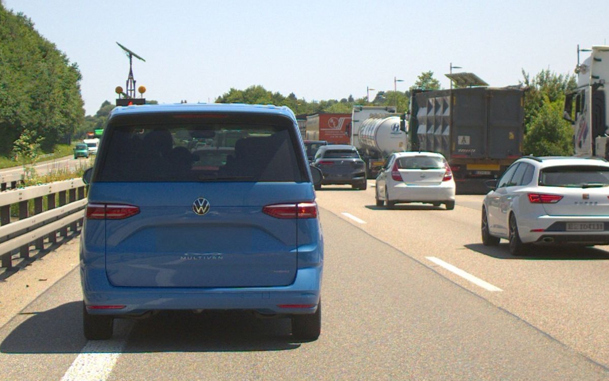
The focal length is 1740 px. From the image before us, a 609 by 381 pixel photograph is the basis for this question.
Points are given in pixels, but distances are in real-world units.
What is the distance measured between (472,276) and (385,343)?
23.8ft

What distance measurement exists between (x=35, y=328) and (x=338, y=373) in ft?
12.6

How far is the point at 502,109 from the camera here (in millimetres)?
59514

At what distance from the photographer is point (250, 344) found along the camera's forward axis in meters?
13.6

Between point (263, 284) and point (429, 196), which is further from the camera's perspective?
point (429, 196)

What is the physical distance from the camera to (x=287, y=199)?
12818mm

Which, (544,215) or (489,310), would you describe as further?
(544,215)

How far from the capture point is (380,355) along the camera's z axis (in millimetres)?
13085

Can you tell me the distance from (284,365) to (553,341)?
2631 mm

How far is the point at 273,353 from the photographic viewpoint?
515 inches

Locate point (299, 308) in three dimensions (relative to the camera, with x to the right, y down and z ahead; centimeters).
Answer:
(-3, 86, 1276)

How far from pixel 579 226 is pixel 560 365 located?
38.5 ft

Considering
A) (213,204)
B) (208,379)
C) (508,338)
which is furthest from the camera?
(508,338)

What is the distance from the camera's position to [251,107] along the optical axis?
13.1 m

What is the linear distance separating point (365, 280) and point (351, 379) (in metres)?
8.70

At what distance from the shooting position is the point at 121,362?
40.8 ft

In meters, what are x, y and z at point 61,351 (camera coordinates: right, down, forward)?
(-1.82, 1.20, 13.05)

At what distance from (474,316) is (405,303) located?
4.73ft

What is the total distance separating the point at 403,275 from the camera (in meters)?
21.0

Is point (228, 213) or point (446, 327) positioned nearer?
point (228, 213)

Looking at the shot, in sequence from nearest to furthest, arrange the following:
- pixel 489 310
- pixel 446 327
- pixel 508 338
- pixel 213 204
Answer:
pixel 213 204, pixel 508 338, pixel 446 327, pixel 489 310

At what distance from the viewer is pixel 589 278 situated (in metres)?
20.6

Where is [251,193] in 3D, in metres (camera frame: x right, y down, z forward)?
(-0.39, 0.02, 12.81)
